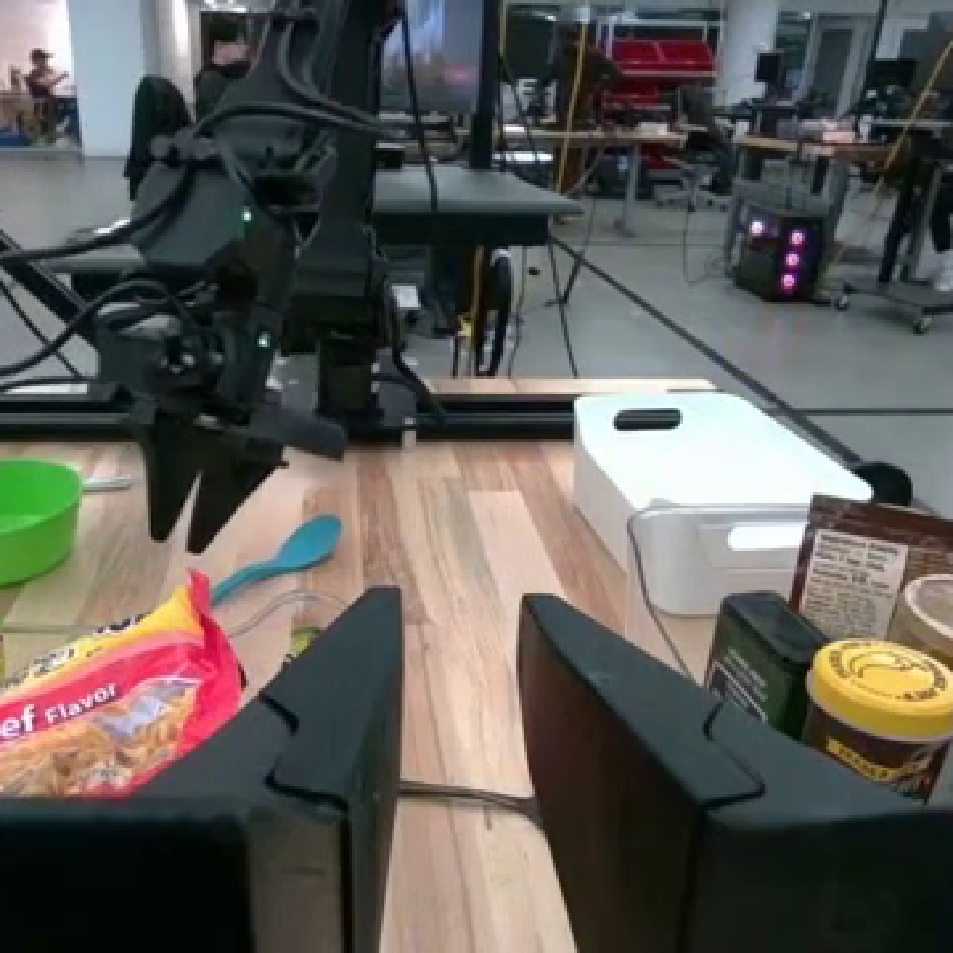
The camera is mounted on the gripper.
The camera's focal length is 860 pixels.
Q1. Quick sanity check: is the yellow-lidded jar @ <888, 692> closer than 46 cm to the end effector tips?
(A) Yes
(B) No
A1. A

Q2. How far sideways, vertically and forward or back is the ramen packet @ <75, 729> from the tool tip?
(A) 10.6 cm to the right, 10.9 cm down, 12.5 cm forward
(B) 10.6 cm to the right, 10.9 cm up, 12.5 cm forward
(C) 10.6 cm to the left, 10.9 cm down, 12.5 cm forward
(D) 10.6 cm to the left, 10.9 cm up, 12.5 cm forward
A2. C

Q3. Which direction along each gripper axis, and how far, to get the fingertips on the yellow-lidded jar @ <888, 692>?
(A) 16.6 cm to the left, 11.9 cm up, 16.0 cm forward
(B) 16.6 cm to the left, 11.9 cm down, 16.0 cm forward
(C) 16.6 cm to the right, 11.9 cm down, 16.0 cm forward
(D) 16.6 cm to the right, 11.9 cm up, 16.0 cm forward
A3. C

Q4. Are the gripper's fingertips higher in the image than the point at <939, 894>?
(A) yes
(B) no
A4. A

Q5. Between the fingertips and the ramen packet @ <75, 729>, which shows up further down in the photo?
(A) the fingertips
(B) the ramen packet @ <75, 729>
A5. B

